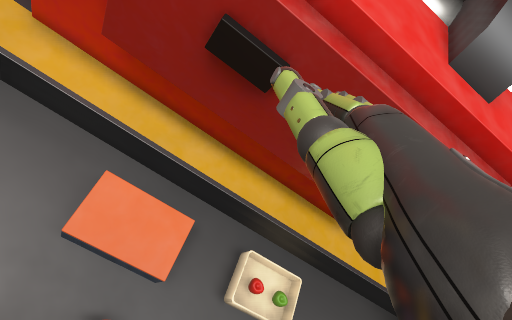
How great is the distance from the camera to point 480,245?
6.6 cm

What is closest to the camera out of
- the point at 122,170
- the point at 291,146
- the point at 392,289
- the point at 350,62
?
the point at 392,289

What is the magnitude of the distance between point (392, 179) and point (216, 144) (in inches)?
25.02

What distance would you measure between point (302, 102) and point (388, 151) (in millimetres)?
49

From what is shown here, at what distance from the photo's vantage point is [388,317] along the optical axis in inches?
36.53

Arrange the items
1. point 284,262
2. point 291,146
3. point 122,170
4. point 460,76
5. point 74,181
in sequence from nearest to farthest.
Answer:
point 460,76
point 291,146
point 74,181
point 122,170
point 284,262

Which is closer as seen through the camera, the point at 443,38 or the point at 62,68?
the point at 443,38

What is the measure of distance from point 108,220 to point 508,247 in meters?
0.609

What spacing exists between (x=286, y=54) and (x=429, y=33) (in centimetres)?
22.7

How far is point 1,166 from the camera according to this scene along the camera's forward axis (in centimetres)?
57.9

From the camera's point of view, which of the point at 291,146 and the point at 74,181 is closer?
the point at 291,146

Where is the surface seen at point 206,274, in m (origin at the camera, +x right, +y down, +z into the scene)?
(-0.109, 0.253, 0.701)

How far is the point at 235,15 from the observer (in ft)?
1.341

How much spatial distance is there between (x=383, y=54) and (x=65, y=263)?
63.3 centimetres

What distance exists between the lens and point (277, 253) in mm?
812

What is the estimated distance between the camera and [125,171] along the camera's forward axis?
2.262 feet

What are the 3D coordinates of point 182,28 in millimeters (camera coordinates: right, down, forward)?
(-105, -188, 454)

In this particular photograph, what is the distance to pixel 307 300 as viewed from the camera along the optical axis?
809 millimetres

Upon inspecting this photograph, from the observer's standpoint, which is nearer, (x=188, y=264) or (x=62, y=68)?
(x=62, y=68)

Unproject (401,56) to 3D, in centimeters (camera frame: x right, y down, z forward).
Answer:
(19.2, -13.7, 41.9)

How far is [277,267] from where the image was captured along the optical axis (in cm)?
75.4

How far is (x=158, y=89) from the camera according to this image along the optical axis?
64.5 centimetres

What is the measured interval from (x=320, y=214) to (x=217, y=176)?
11.39 inches
